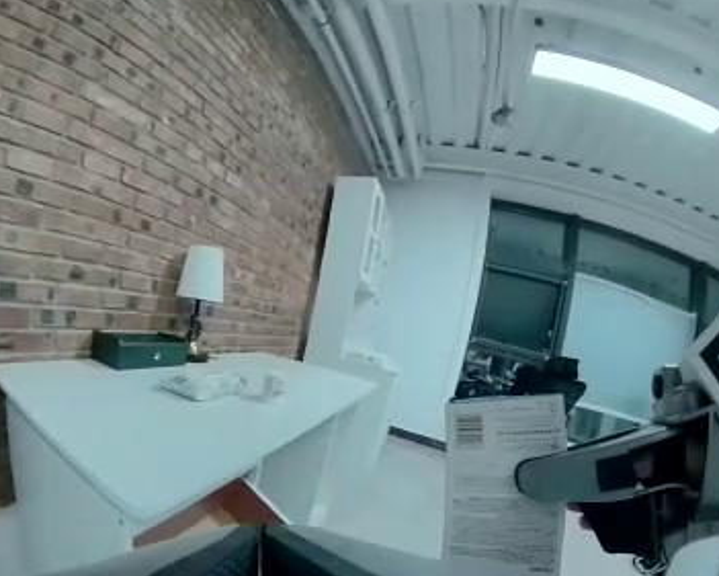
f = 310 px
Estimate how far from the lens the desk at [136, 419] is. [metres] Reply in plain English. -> The desk at [136, 419] has a depth from the camera of 0.39 metres.
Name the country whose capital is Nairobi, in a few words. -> Kenya
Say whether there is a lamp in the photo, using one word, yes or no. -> Yes
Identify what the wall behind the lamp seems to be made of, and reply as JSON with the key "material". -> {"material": "brick"}
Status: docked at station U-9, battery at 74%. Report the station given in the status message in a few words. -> Station U-9
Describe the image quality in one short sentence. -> The image is somewhat soft, with a cool tint and wide-angle distortion.
